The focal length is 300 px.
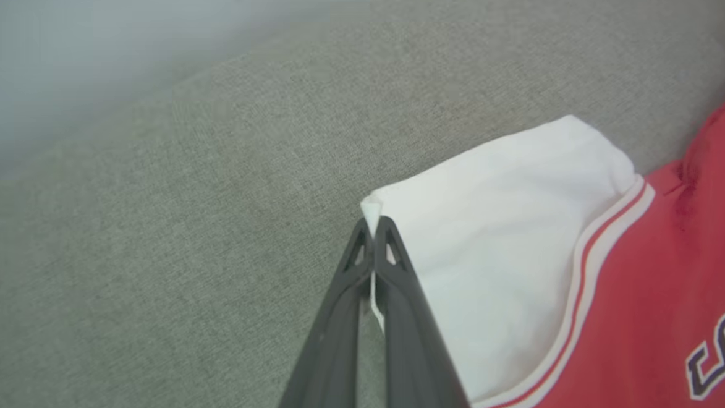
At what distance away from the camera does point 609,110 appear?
0.628ft

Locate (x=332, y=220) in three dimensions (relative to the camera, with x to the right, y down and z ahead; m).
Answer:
(-0.016, 0.009, 0.159)

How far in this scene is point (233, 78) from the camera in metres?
0.198

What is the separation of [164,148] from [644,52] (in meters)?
0.345

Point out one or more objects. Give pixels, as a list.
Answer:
- pale blurred band [97, 37]

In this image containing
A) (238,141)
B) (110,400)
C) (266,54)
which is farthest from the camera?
(266,54)

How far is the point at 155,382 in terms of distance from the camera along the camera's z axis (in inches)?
5.09

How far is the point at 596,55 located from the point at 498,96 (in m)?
0.095

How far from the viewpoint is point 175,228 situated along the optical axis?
0.511ft

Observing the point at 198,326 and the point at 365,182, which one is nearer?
the point at 198,326

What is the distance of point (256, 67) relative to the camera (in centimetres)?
20.2

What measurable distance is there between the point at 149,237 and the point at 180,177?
3.6 cm

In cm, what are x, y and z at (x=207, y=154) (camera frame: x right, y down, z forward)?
(-8.9, -2.8, 17.3)

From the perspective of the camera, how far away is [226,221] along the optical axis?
158 mm

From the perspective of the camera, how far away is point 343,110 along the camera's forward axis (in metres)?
0.187

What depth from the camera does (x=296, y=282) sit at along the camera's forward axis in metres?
0.147

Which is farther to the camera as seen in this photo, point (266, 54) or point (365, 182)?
point (266, 54)

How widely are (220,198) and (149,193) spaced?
40 mm
